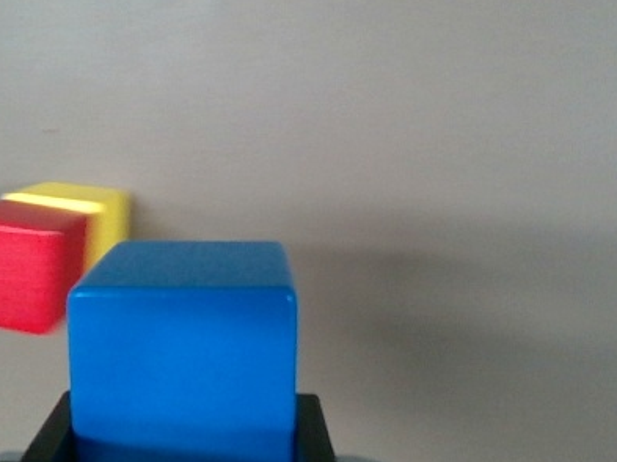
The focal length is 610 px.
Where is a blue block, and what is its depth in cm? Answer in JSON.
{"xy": [179, 326], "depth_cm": 12.5}
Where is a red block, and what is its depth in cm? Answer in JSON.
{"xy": [16, 255], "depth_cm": 26.1}
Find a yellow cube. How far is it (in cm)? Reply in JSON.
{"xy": [107, 205], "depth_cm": 32.3}
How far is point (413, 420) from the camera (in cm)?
35.4
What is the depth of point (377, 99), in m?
0.326
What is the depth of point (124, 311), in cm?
12.5
